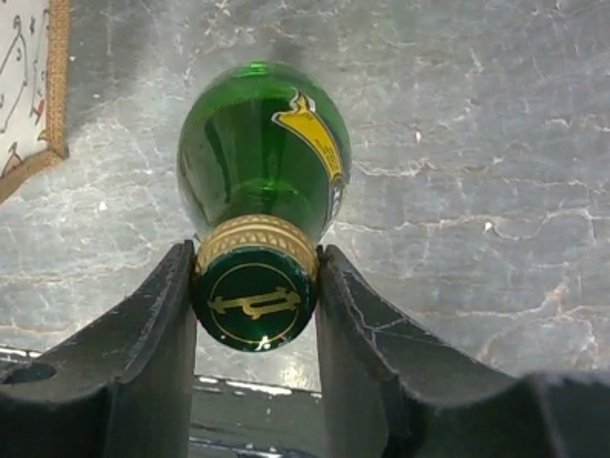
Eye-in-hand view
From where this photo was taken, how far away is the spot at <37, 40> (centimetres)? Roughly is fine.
30 cm
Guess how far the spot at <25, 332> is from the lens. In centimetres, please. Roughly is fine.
42 cm
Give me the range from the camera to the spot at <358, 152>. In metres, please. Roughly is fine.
0.38 m
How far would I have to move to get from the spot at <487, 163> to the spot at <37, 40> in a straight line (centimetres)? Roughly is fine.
28 cm
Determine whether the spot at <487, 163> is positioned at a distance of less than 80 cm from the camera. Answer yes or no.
Yes
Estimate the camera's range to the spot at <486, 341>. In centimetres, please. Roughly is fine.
44 cm
